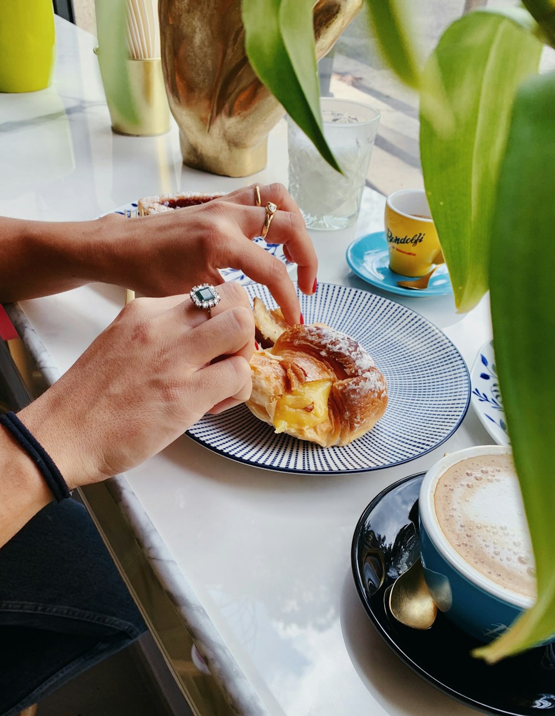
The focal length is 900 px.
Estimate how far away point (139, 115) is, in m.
1.003
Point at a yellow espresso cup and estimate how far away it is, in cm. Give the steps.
Pixel: (410, 233)
Edge pixels: (403, 189), (418, 275)
Apparent size = √((418 - 403)² + (275 - 189)²) = 87 px
Actual size ≈ 7.3 cm
Depth = focal length · actual size / apparent size = 900 · 7.3 / 87 = 75.5 cm
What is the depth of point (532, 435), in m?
0.287
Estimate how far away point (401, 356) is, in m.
0.676
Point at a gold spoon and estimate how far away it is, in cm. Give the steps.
Pixel: (412, 599)
Edge pixels: (407, 569), (418, 628)
Apparent size = √((418 - 407)² + (628 - 569)²) = 60 px
Actual size ≈ 3.3 cm
Depth = focal length · actual size / apparent size = 900 · 3.3 / 60 = 49.5 cm
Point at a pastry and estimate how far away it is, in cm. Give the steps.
Pixel: (314, 381)
Edge pixels: (255, 321), (374, 425)
Apparent size = √((374 - 255)² + (425 - 321)²) = 158 px
Actual size ≈ 10.5 cm
Depth = focal length · actual size / apparent size = 900 · 10.5 / 158 = 59.8 cm
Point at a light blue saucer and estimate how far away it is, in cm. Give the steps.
Pixel: (381, 272)
Edge pixels: (347, 249), (450, 293)
Apparent size = √((450 - 347)² + (293 - 249)²) = 112 px
Actual size ≈ 9.7 cm
Depth = focal length · actual size / apparent size = 900 · 9.7 / 112 = 77.9 cm
